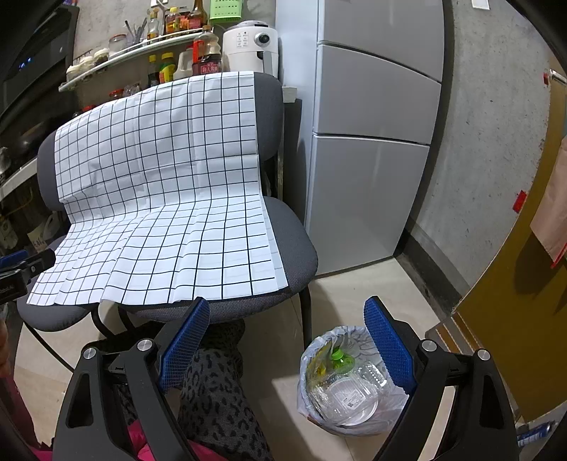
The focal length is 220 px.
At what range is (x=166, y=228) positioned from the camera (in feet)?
1.51

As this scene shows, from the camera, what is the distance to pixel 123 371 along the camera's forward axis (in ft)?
0.17

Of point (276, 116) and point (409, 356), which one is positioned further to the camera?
point (276, 116)

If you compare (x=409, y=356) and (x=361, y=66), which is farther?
(x=361, y=66)

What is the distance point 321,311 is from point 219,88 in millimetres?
844

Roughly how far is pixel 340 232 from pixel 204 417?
28.76 inches

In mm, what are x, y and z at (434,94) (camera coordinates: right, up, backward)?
(536, 526, -508)

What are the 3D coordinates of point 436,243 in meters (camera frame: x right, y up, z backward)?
(0.691, -0.011, -0.831)

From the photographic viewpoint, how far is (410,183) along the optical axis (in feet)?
2.46

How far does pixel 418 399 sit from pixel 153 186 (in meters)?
0.67

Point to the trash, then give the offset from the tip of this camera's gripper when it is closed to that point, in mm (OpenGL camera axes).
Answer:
[349,394], offset (151, -326, -279)

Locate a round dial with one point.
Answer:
(263, 39)

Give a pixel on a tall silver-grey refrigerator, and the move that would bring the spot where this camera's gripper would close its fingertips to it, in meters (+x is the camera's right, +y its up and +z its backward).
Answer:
(375, 141), offset (0.281, 0.348, -0.464)

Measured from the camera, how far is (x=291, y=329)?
780mm

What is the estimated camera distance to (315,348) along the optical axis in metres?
0.44

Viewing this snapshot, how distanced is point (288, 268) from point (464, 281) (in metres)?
0.83

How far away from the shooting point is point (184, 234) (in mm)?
446

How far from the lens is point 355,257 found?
94.5 centimetres

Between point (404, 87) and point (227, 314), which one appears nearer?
point (227, 314)

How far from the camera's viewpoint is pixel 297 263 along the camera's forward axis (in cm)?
37.8

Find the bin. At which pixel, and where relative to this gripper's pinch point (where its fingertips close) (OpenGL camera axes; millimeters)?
[315, 358], offset (65, -227, -307)
